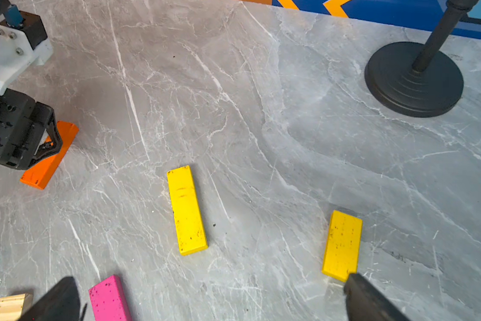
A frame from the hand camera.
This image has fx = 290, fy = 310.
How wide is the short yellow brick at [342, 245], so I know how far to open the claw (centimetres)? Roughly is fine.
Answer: I'd put it at 3 centimetres.
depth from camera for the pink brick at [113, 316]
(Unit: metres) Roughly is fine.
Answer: Depth: 0.28 metres.
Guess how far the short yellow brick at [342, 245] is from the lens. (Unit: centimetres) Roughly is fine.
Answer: It's 29 centimetres away.
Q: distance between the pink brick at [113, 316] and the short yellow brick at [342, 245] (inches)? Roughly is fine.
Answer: Roughly 9 inches in a straight line.
